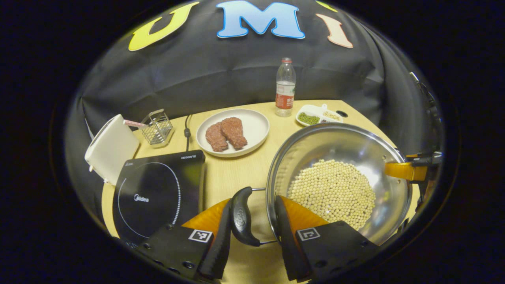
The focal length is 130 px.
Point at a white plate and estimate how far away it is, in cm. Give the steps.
Position in the image: (255, 122)
Edges: (197, 139), (269, 126)
Size in the image = √((269 - 197)² + (139 - 126)²) = 73 px
Physical size ≈ 21.1 cm
Distance from the camera = focal length × physical size / size in the image = 130 × 21.1 / 73 = 37.6 cm
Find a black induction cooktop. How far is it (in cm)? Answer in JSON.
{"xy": [160, 180], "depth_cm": 19.5}
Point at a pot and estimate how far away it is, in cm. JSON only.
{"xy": [341, 142], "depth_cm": 21.7}
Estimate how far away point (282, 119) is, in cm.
41.1
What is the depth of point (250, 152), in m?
0.313
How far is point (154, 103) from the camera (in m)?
0.406
